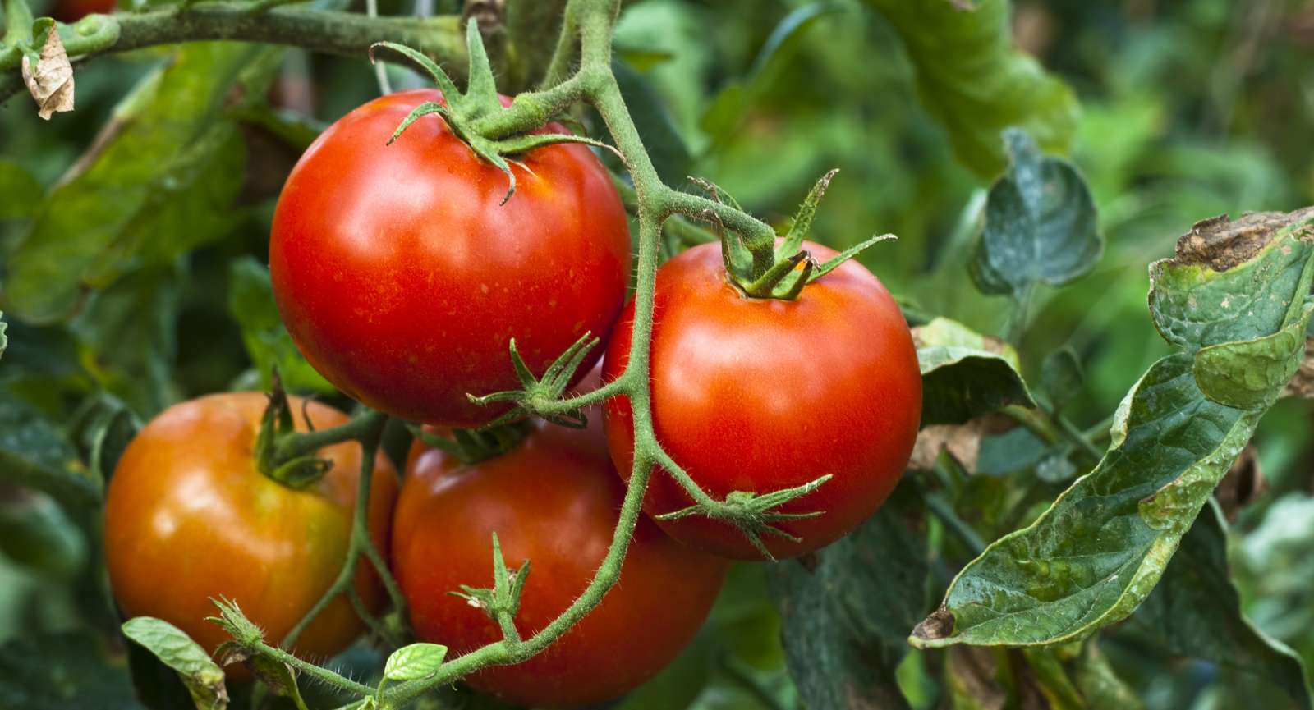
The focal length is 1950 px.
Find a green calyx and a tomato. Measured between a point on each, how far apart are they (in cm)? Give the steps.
Green calyx: pixel (477, 111), depth: about 38.3 cm
Tomato: pixel (440, 261), depth: about 37.4 cm
Difference across the image: about 3.1 cm
Depth difference = 38.3 - 37.4 = 0.9 cm
Total distance = sqrt(difference across the image^2 + depth difference^2) = sqrt(3.1^2 + 0.9^2) = 3.2 cm
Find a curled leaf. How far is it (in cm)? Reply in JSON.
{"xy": [50, 78], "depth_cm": 40.3}
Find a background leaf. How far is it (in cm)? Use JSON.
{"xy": [1036, 223], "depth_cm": 51.3}
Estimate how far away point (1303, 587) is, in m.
0.675
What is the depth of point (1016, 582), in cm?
38.3
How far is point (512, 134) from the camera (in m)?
0.384
